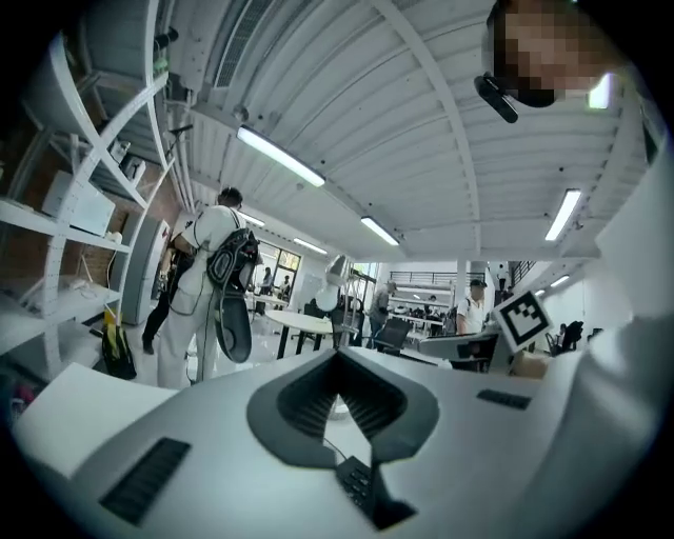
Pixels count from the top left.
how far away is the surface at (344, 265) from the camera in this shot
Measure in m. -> 0.363 m
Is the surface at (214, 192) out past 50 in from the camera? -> Yep
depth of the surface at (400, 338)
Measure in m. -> 1.842 m
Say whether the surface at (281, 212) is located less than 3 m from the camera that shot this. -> Nope
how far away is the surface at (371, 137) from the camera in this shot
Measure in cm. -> 146.1 cm
